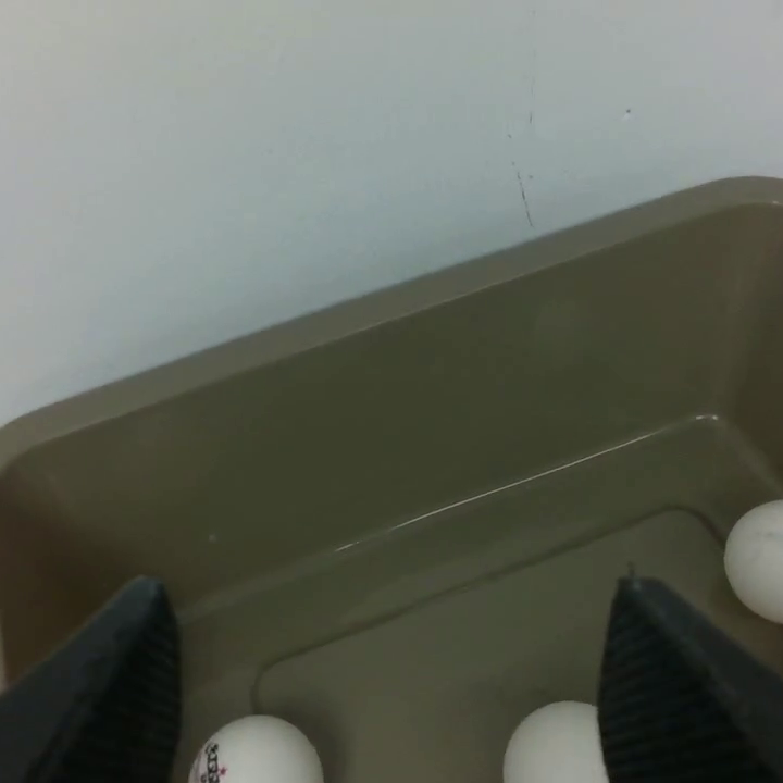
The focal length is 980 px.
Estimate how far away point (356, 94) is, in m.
0.296
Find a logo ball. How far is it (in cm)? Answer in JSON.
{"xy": [258, 753], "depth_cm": 28.7}
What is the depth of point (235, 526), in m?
0.337
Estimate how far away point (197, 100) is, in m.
0.276
